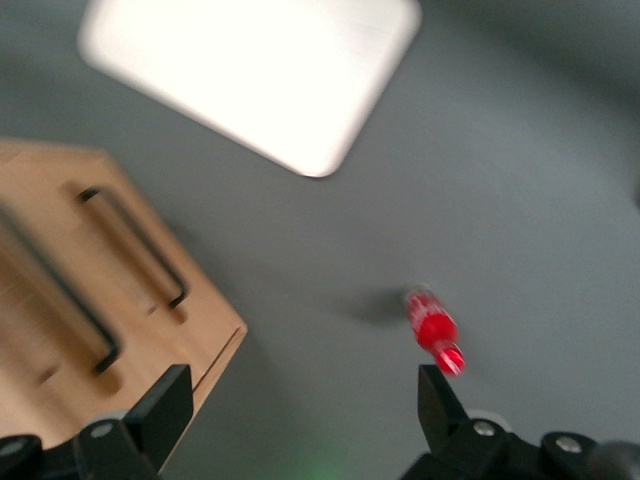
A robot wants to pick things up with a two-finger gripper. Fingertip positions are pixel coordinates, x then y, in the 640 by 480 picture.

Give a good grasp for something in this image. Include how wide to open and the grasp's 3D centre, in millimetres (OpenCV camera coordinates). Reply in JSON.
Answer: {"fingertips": [[431, 361], [459, 338]], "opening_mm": 43, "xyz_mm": [140, 127, 447]}

